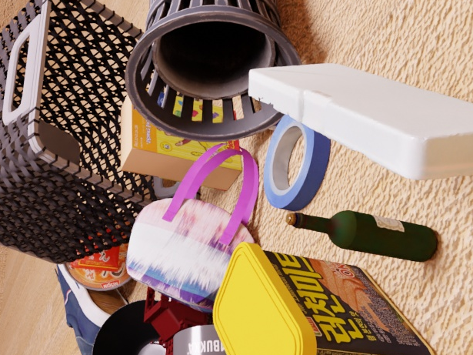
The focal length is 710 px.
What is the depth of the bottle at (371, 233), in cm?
44.6
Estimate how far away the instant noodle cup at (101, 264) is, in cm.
111.4
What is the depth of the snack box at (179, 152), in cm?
79.0
